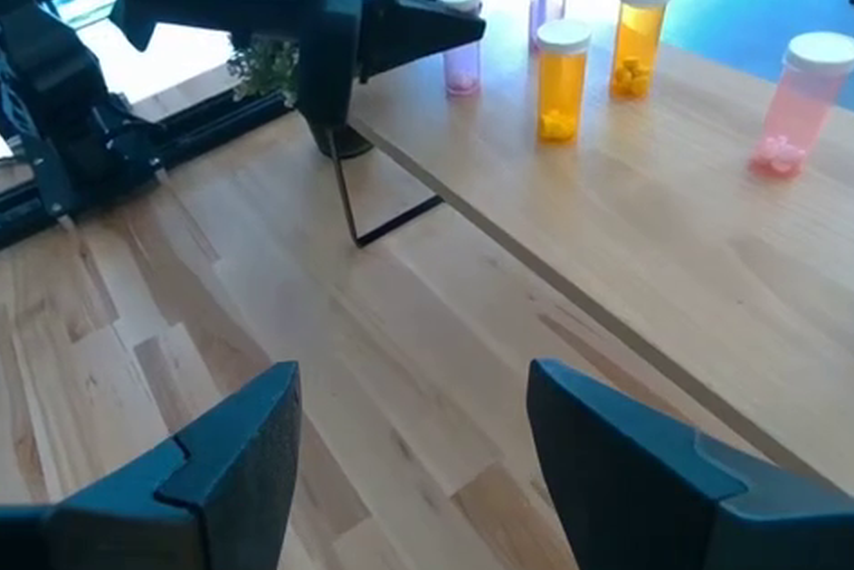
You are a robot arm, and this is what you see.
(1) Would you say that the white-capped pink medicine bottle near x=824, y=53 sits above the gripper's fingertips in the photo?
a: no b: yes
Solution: b
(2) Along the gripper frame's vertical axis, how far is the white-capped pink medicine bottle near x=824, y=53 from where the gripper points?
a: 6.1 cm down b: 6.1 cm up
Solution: b
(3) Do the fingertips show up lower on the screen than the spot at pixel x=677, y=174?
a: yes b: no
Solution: a
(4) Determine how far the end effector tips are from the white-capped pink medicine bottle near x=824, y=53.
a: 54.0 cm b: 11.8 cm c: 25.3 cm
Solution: c
